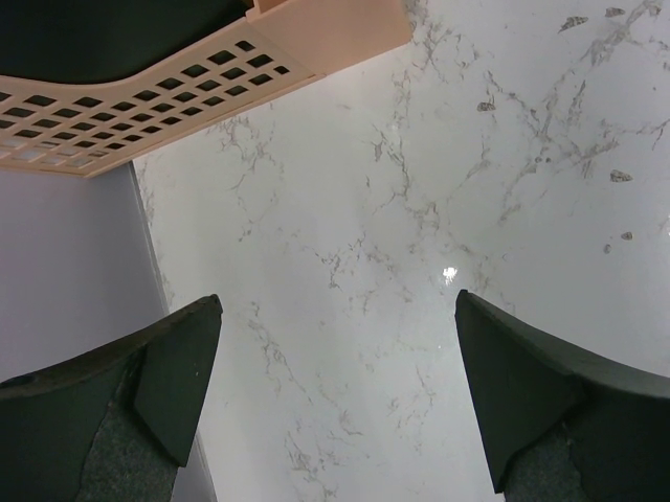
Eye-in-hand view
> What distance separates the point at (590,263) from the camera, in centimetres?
23.7 cm
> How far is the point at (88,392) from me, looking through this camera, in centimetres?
7.2 cm
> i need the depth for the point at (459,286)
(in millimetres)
266 mm
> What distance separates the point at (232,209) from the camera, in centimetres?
32.6 cm
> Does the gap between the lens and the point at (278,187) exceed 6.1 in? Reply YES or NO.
YES
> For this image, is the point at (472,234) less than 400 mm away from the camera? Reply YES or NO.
YES
